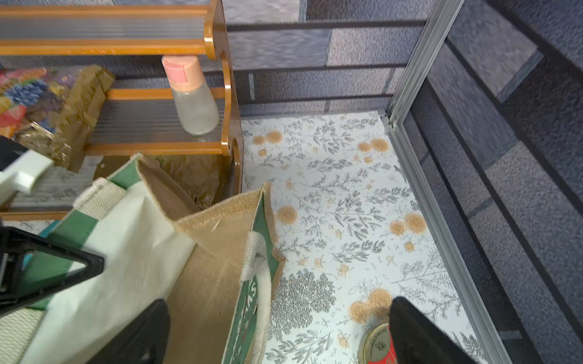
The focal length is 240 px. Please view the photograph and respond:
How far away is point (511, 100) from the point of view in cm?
40.9

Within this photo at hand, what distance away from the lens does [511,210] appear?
425 millimetres

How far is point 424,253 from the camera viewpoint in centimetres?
48.5

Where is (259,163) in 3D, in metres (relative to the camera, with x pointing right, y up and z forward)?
(-0.078, 0.042, 0.567)

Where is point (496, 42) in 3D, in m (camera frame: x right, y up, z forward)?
(0.345, 0.222, 0.426)

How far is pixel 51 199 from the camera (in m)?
0.481

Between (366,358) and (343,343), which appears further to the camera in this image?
(343,343)

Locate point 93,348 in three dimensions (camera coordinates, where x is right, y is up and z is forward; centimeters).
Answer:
(-19.3, -15.1, 22.7)

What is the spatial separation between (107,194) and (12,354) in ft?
0.443

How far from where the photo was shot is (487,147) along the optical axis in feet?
1.511

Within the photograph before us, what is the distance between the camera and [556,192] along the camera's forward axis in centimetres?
35.9

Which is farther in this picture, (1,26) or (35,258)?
(1,26)

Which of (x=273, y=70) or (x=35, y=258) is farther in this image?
(x=273, y=70)

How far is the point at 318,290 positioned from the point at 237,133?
315mm

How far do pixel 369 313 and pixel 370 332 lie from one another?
0.048 meters

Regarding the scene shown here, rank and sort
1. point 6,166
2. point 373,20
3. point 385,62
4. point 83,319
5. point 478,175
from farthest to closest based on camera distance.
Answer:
1. point 385,62
2. point 373,20
3. point 478,175
4. point 83,319
5. point 6,166

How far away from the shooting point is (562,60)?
1.117 ft

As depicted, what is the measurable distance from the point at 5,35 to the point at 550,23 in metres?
0.721

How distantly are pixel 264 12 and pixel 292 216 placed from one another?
392 millimetres

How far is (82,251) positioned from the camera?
22.0cm

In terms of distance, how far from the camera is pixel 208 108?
1.225ft

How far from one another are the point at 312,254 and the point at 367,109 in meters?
0.444

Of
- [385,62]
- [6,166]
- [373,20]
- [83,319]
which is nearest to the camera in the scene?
[6,166]
